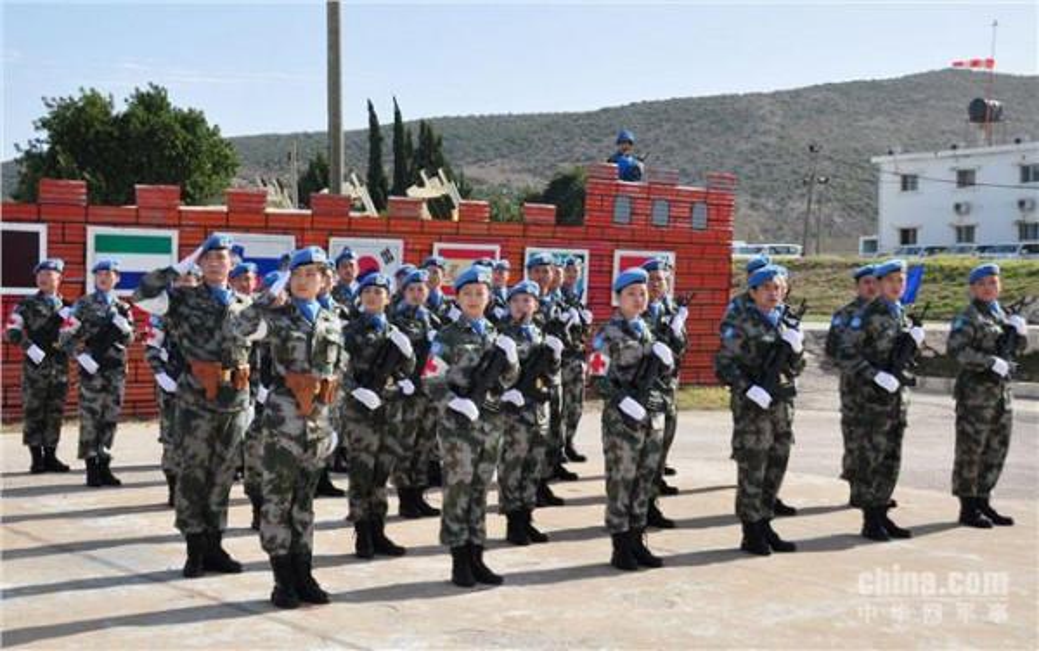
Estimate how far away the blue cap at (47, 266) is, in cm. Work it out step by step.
Opposite edges: (34, 268), (64, 267)
Real size ≈ 27.5 cm
Apparent size = sqrt((64 - 34)^2 + (268 - 267)^2) = 30 px
Focal length ≈ 1200 px
Depth = focal length * real size / apparent size = 1200 * 27.5 / 30 = 1100.0 cm
